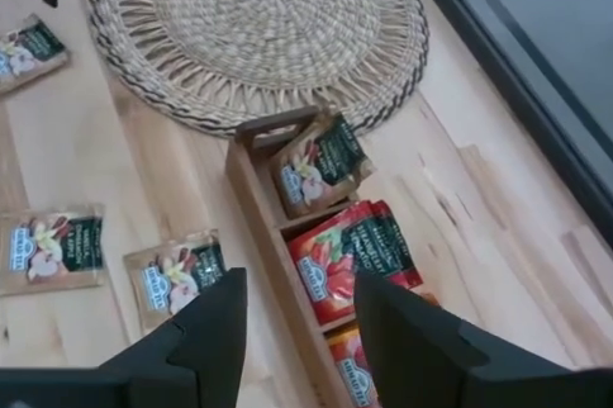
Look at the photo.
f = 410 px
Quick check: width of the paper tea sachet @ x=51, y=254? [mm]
My estimate is 72 millimetres.
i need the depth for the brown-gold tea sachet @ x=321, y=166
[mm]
I'd say 318 millimetres.
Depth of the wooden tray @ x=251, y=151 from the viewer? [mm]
Estimated at 339 millimetres.
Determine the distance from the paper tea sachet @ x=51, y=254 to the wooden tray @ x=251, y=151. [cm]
~17.3 centimetres
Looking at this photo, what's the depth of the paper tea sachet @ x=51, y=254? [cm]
About 30.7 centimetres from the camera.
